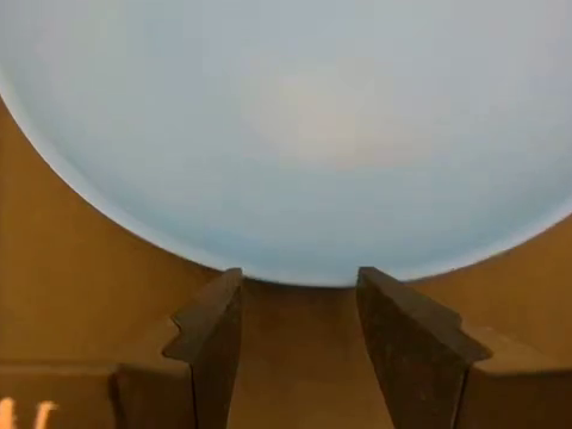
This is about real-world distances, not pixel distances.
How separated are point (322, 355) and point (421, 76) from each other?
3.98 inches

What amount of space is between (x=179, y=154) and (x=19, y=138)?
0.063 m

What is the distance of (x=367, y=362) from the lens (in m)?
0.126

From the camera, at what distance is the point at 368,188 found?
0.129m

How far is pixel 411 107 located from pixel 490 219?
0.045m

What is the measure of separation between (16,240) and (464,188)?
0.153m

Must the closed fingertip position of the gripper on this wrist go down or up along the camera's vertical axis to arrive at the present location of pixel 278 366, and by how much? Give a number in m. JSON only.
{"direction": "down", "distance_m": 0.031}

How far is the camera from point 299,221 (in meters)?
0.122

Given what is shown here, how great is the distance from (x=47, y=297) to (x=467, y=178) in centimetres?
14.6

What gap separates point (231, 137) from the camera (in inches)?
5.14

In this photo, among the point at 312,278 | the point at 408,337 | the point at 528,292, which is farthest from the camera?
the point at 528,292

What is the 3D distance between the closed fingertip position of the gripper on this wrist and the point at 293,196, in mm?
31

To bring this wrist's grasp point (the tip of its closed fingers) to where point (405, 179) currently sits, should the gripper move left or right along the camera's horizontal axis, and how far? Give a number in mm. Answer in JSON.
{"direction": "right", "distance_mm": 36}

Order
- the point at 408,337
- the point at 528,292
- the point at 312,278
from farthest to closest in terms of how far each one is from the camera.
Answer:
the point at 528,292 → the point at 312,278 → the point at 408,337

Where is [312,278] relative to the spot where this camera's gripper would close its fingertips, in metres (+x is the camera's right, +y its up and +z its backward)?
(0.004, 0.001, 0.000)

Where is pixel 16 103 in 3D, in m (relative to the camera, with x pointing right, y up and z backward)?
(-0.081, 0.034, -0.110)

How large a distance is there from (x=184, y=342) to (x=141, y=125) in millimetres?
88

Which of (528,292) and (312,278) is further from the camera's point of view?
(528,292)

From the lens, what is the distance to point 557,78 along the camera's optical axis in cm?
13.2

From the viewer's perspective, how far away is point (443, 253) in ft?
0.373

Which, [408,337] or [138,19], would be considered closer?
[408,337]

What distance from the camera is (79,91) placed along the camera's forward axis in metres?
0.122

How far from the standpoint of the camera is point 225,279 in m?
0.094

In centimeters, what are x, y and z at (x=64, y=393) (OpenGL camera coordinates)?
(-2.0, -1.7, -3.4)

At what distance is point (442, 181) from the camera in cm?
12.8

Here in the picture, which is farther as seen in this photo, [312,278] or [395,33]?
[395,33]

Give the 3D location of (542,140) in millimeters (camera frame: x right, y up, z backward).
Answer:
(81, 24, -126)
